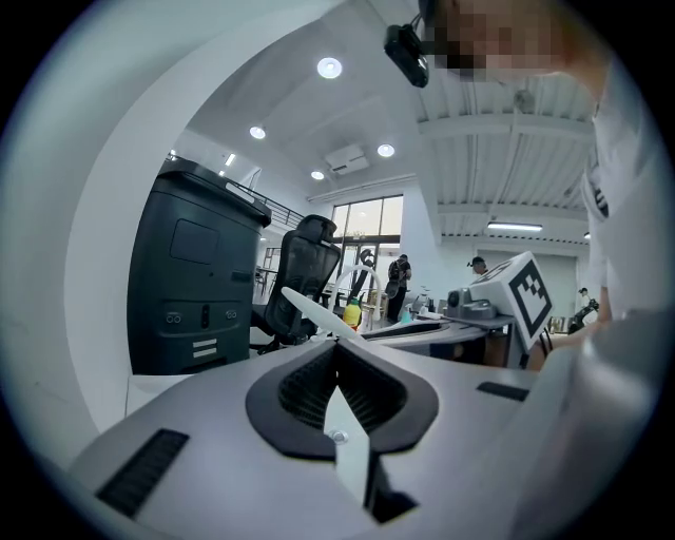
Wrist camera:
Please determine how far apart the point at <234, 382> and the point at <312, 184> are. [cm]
798.3 centimeters.
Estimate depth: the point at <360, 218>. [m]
6.514 meters.
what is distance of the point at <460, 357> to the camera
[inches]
3.5 inches.
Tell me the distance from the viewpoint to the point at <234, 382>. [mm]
54 millimeters.
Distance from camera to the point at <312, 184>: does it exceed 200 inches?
Yes.
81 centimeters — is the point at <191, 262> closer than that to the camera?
Yes.
